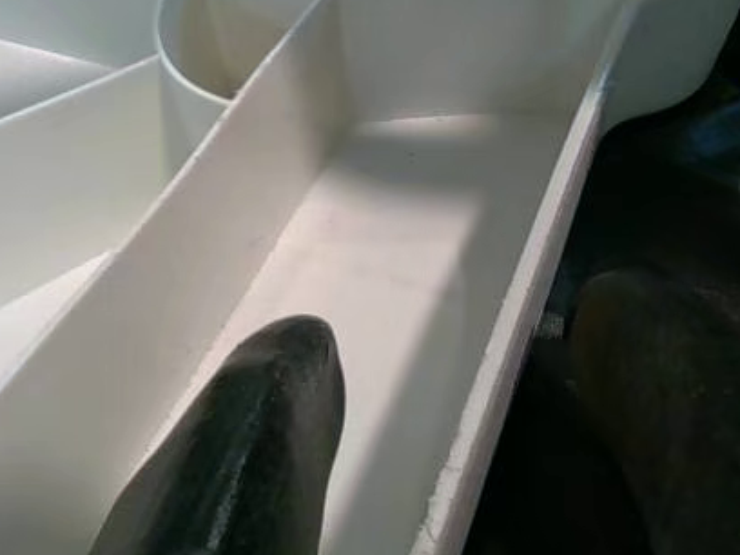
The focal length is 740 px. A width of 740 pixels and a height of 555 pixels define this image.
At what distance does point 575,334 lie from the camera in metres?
0.10

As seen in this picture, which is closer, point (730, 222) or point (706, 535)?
point (706, 535)

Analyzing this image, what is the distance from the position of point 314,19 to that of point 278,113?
1.02 inches

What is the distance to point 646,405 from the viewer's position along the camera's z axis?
0.254 feet

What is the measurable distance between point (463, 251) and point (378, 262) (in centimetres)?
1.8

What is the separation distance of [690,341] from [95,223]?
127 millimetres

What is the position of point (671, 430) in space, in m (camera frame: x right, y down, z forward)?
(0.030, 0.015, 0.073)

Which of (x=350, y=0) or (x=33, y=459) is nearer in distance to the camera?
(x=33, y=459)

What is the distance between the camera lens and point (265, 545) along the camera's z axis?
6.4 cm

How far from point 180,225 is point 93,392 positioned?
35 millimetres

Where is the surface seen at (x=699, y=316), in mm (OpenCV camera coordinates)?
(36, 4, 80)

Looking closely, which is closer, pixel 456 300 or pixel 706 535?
pixel 706 535

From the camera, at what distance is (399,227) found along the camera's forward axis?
0.528 ft

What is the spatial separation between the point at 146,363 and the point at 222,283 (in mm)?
25

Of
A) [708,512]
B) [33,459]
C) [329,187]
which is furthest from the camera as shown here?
[329,187]

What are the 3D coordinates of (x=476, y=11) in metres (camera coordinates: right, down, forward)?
(0.024, -0.060, 0.162)

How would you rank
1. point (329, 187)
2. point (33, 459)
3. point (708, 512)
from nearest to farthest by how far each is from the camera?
point (708, 512), point (33, 459), point (329, 187)

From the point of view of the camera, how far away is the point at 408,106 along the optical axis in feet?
0.62

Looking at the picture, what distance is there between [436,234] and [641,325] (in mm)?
78

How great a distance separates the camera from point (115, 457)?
0.413ft

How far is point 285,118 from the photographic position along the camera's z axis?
0.16m

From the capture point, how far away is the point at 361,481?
122 mm

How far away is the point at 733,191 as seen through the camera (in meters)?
0.15
